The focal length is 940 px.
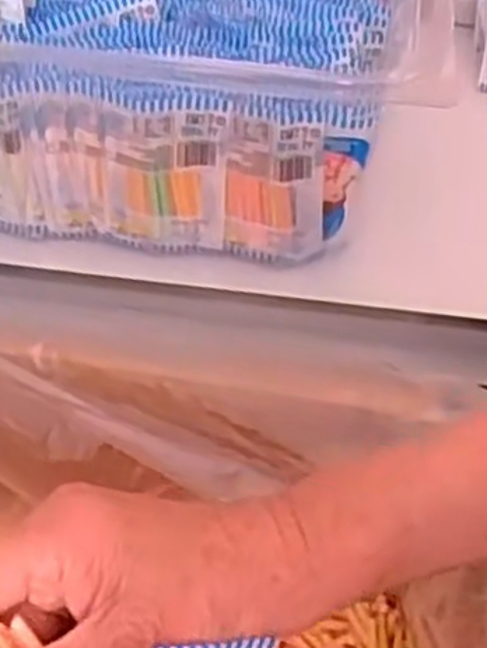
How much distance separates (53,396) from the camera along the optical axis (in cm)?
42.6

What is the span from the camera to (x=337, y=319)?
1.749 ft

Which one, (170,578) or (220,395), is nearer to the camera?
(170,578)

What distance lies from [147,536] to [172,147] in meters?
0.218

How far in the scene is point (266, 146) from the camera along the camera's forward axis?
445mm

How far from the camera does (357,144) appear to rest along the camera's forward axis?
438 mm

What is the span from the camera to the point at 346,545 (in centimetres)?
30.9

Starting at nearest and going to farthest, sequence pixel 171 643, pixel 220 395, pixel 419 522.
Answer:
pixel 171 643 < pixel 419 522 < pixel 220 395

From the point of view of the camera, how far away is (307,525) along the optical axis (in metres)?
0.311

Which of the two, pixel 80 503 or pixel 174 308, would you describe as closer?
pixel 80 503

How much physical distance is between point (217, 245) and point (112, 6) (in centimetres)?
14.1

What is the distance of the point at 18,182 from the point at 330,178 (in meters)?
0.166

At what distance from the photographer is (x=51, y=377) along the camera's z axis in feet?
1.411

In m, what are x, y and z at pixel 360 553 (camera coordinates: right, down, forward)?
(0.037, 0.073, 0.310)

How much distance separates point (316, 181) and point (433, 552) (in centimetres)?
19.9

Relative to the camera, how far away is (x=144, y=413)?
42.2 centimetres

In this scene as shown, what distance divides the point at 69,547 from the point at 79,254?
24.6cm

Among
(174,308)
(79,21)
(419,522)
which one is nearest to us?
(419,522)

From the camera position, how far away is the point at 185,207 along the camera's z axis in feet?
1.591

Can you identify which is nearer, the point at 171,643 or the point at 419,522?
the point at 171,643

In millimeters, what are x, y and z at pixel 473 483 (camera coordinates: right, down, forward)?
(75, 52, 317)

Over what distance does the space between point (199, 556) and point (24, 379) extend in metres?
0.159

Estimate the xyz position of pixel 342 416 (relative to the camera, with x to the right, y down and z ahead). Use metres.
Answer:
(0.042, 0.039, 0.414)
